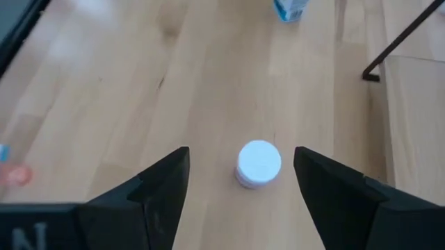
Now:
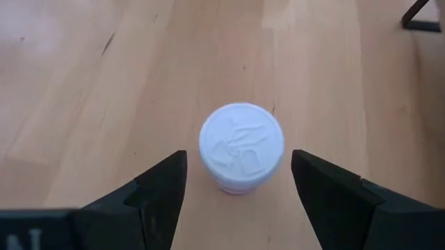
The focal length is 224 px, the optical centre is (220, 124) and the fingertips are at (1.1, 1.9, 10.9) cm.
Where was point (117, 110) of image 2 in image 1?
[171, 130]
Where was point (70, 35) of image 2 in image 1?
[133, 76]
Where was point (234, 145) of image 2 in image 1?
[250, 158]
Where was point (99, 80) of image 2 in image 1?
[157, 109]
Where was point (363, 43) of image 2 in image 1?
[335, 88]
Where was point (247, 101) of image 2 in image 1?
[256, 129]
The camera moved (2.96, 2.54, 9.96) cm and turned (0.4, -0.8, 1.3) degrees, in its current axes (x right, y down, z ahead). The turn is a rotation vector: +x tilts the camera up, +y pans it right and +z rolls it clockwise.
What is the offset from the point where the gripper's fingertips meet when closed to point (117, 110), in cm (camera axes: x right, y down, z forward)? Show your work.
Match in image 1: (171, 130)
Lens distortion: small
Corrected for the turn = (171, 130) rotated by (-0.4, 0.8, -1.3) degrees = (174, 133)
Parallax in x = 174 - 117 = 57 px
Pixels from centre = 174 - 220 = -46 px
Depth = (focal length · move right - pixels from centre · move ahead) / parallax = (224 · 2.96 - (-46) · 9.96) / 57 = (663.04 - (-458.16)) / 57 = 1121.2 / 57 = 19.7 cm
Right of the camera = (x - centre x) · depth / focal length = (117 - 220) · 19.7 / 224 = -9.1 cm
Down from the camera = (y - centre y) · depth / focal length = (110 - 124) · 19.7 / 224 = -1.2 cm
From the fingertips = (right, down, depth) - fingertips = (-9.1, -1.2, 19.7) - (1.1, 1.9, 10.9) = (-10.2, -3.1, 8.8) cm
Between the fingers? no
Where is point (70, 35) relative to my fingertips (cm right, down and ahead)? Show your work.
Match in image 1: (133, 76)
Lens distortion: small
Corrected for the turn = (133, 76) rotated by (-0.4, 0.8, -1.3) degrees = (136, 80)
Parallax in x = 136 - 70 = 66 px
Pixels from centre = 136 - 220 = -84 px
Depth = (focal length · move right - pixels from centre · move ahead) / parallax = (224 · 2.96 - (-84) · 9.96) / 66 = (663.04 - (-836.64)) / 66 = 1499.68 / 66 = 22.7 cm
Right of the camera ≈ -15.5 cm
Down from the camera ≈ -9.1 cm
From the fingertips = (right, down, depth) - fingertips = (-15.5, -9.1, 22.7) - (1.1, 1.9, 10.9) = (-16.6, -11.0, 11.8) cm
Between the fingers? no
